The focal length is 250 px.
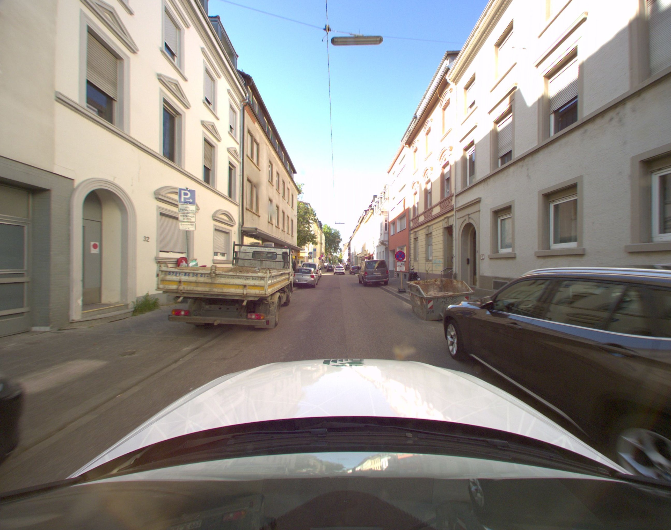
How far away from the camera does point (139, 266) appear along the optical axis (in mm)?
7592

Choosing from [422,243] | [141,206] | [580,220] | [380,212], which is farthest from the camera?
[380,212]

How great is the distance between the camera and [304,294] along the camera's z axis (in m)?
13.9

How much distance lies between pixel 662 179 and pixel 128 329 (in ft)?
39.2

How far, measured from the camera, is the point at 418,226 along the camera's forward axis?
18.3 meters

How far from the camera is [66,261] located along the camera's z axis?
5.53m

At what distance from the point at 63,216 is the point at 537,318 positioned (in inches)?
342

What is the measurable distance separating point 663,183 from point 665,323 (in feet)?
20.1

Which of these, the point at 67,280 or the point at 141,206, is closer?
the point at 67,280

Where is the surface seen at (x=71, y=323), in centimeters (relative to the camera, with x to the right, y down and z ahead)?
(-605, 134, 566)

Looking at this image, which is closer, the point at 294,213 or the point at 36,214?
the point at 36,214

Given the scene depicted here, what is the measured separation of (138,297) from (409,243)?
58.5ft

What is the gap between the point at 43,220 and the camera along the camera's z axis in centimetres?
527

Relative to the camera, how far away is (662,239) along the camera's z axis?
4830 mm

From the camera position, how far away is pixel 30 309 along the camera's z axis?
16.8ft

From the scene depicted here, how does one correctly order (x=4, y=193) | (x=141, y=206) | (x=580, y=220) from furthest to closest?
1. (x=141, y=206)
2. (x=580, y=220)
3. (x=4, y=193)

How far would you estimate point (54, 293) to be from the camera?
5314 millimetres

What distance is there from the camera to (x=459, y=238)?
12286 millimetres

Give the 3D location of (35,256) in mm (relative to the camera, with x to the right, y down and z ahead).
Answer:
(-6330, -151, 5216)

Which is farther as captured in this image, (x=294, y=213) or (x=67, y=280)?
(x=294, y=213)

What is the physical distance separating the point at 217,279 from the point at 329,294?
897 centimetres

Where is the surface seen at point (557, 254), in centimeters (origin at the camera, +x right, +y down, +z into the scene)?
(590, -25, 682)

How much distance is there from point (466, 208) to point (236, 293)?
1080 cm
